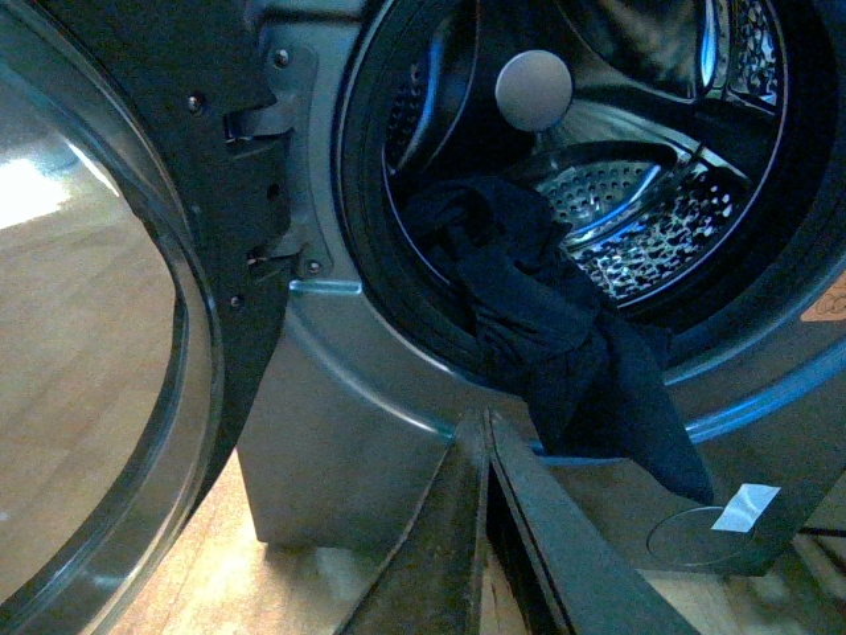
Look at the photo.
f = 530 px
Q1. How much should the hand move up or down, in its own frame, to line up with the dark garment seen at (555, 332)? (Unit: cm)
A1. 15.0 centimetres down

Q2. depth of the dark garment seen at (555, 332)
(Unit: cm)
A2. Roughly 42.3 centimetres

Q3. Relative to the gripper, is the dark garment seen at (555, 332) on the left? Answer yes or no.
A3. No

